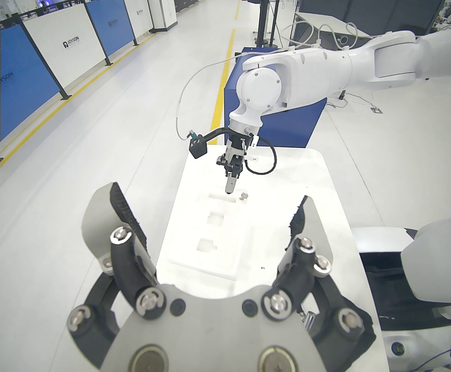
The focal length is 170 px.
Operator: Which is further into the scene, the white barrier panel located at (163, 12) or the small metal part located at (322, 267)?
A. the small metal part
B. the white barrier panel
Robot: B. the white barrier panel
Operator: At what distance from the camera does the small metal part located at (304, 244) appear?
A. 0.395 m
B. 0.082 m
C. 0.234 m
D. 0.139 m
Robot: B. 0.082 m
